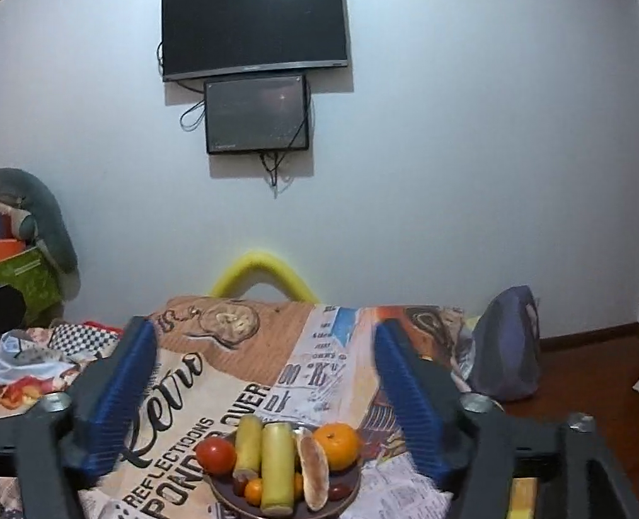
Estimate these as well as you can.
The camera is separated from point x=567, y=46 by 131 centimeters.
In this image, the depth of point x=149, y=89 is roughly 139 centimeters.
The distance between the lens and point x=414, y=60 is 136 centimeters.
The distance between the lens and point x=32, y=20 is 126 centimeters.
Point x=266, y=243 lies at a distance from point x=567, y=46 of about 165 centimeters.
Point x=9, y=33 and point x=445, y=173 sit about 225 centimeters from each other.
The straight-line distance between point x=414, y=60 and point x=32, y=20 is 184 centimeters.
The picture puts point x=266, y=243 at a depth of 156 centimeters.
